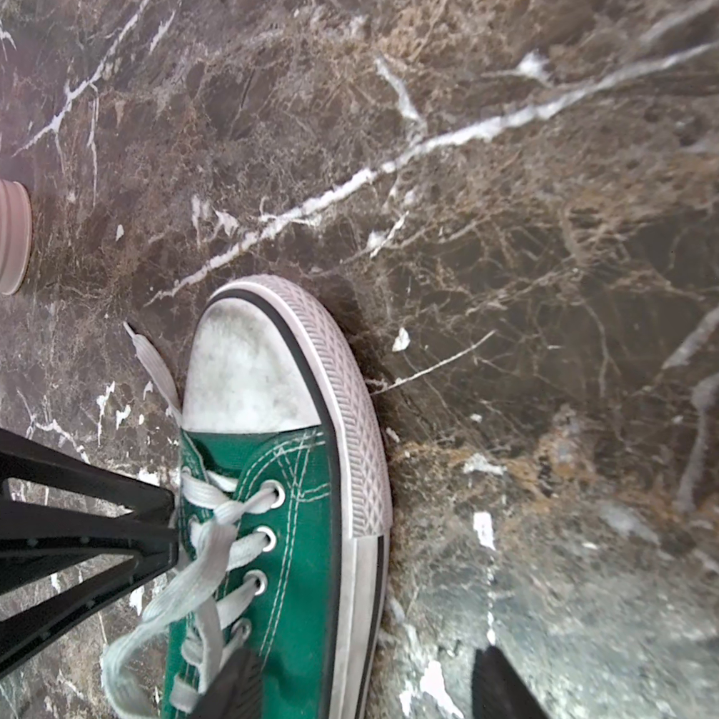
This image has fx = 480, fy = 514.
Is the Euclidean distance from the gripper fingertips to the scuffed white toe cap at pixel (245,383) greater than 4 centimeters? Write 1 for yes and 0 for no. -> 1
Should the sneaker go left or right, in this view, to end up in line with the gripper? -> right
